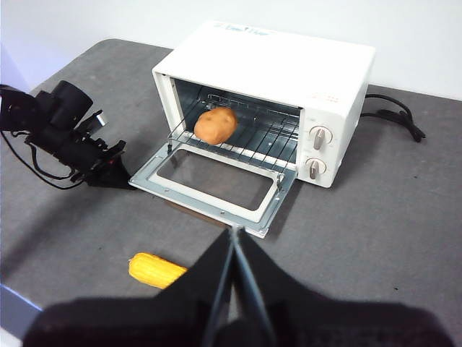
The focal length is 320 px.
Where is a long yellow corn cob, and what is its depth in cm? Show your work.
Pixel: (155, 270)
Edge pixels: (149, 285), (160, 258)
Size in pixels = sqrt((160 - 149)^2 + (285 - 258)^2) = 29 px
Real size ≈ 4.5 cm
Depth = focal length * real size / size in pixels = 320 * 4.5 / 29 = 49.7 cm
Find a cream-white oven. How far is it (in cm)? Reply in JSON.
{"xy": [274, 58], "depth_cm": 59.7}
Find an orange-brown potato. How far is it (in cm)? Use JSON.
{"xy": [215, 125], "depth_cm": 59.2}
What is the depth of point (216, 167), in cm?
70.8
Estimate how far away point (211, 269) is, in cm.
9.3
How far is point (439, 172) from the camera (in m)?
0.66
